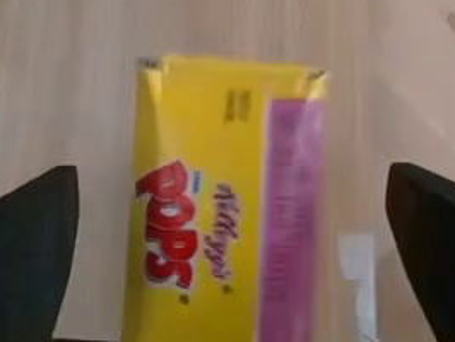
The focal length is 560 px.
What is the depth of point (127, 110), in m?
0.243
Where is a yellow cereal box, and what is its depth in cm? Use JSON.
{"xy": [231, 115], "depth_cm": 10.6}
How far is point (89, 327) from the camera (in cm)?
22.8
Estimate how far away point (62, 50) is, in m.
0.251
